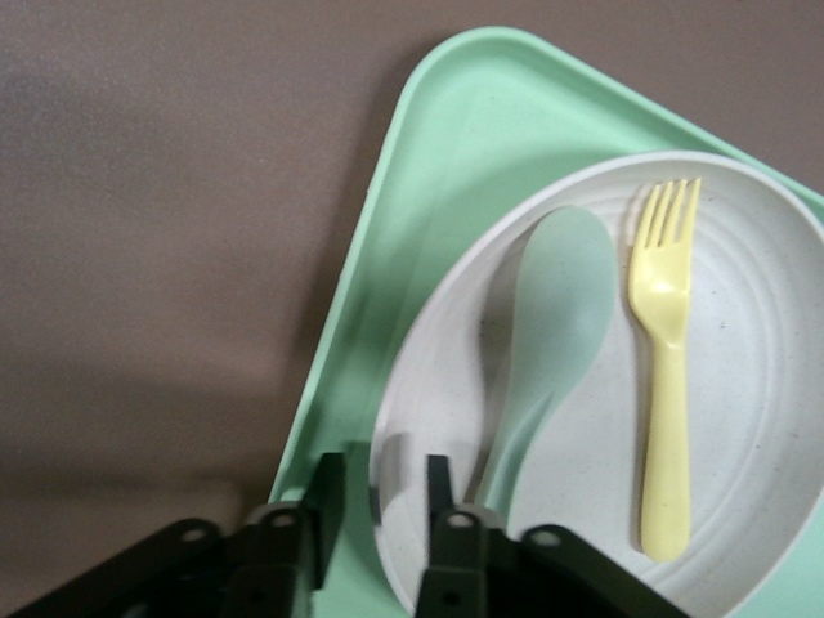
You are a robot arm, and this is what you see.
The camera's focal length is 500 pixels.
In the picture from the camera on the wrist, what's the up/down difference between the plate near <761, 426> and the gripper's direction line (mm)? Format: JSON Positive means down.
Answer: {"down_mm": -13}
Camera frame question: should the TCP go up or down to point at the fork near <664, 386>? Format: JSON
Answer: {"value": "up"}
What is the projected distance from the fingertips to the fork near <664, 386> along the approach direction (mm)? Format: JSON
Answer: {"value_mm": 15}
What's the left-right, up-down, front-back correction to get the jaws on the tray near <451, 166> (mm)? Format: JSON Use signs: + is right and down and forward.
Answer: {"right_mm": 21, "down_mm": -109, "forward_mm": 2}
Sideways, where's the plate near <761, 426> compared to the fingertips (mm)? Format: JSON Count right as positive.
Answer: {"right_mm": 151}
Test item: indicate whether the fork near <664, 386> is located left or right of the gripper. Format: JSON
Answer: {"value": "right"}
Tell me how much farther the gripper must advance to line up with the plate near <761, 426>. [mm] Format: JSON
Answer: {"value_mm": 39}
